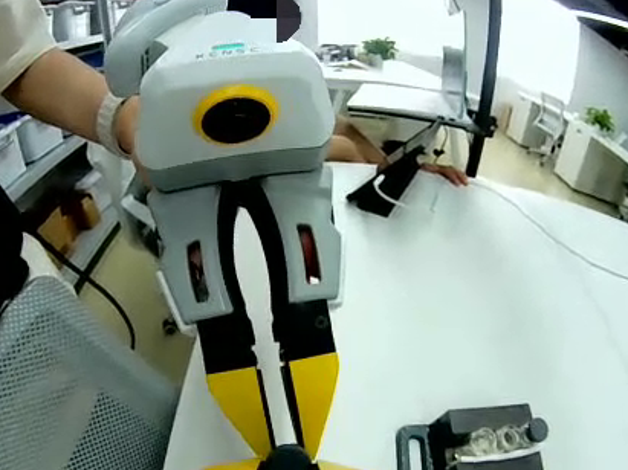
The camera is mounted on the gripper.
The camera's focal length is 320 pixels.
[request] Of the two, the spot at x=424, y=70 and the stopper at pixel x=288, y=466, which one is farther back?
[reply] The spot at x=424, y=70 is further.
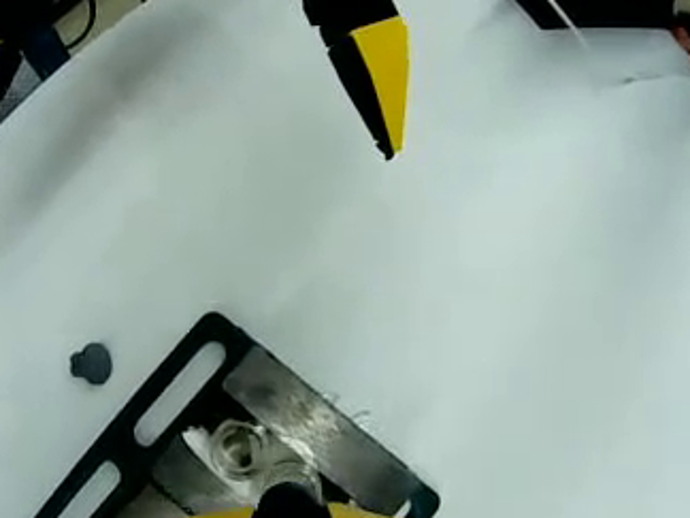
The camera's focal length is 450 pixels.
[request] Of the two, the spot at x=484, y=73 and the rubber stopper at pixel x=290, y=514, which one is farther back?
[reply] The spot at x=484, y=73 is further.
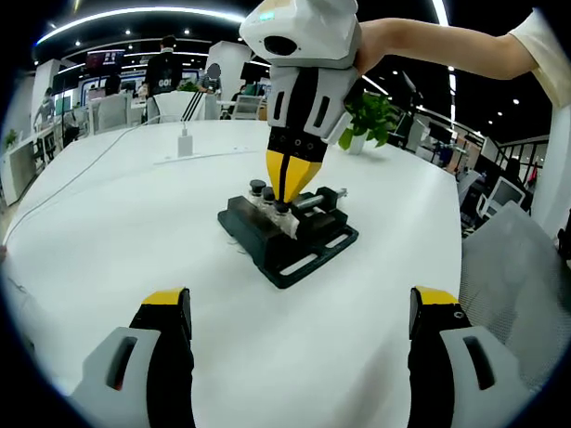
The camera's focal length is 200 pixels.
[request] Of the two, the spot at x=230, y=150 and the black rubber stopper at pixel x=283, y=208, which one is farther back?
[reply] The spot at x=230, y=150 is further.
